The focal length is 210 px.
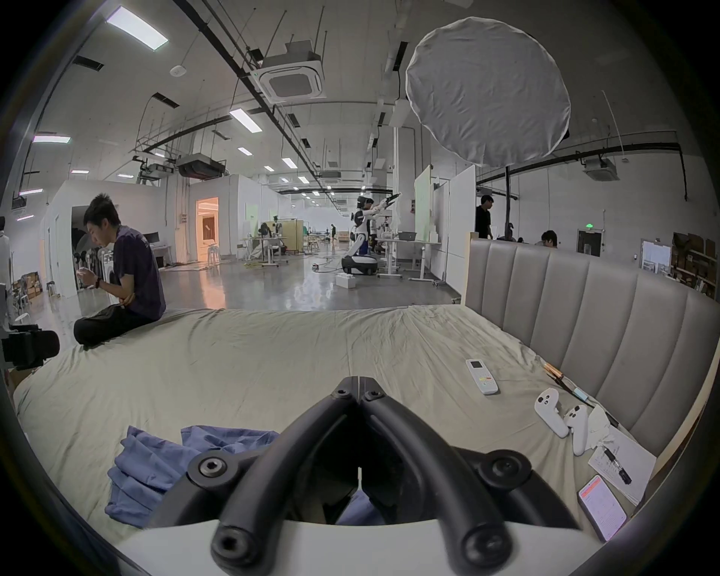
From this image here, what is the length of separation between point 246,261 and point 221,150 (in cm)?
409.1

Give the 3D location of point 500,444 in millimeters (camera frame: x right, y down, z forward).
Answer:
(265, 294, 271)

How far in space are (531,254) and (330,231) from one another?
6.693 meters

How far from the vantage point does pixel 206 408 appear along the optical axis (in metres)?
0.340

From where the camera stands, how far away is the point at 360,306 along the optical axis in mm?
2490

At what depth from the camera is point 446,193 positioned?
124.08 inches

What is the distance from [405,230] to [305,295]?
11.854 feet

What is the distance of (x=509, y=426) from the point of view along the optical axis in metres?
0.304

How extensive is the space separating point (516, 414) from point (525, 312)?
0.397 m

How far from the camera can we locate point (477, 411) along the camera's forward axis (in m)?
0.364

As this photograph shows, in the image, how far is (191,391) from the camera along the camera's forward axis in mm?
375

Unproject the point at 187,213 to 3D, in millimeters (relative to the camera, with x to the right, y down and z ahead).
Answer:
(-5985, -2578, 5492)

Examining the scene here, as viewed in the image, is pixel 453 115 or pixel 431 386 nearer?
pixel 431 386

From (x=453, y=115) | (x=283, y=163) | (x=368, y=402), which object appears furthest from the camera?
(x=283, y=163)

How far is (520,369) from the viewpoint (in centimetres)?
47.5

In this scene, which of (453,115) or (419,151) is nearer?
(453,115)

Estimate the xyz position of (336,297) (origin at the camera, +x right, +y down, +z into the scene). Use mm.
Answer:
(-310, 119, 2839)

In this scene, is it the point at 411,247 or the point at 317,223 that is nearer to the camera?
the point at 411,247

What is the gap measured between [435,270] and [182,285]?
16.849 ft

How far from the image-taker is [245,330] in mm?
737

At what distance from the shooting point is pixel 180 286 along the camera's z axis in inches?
131.67

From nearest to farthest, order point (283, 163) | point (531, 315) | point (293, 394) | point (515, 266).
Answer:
point (293, 394), point (531, 315), point (515, 266), point (283, 163)

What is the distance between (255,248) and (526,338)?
6793 millimetres
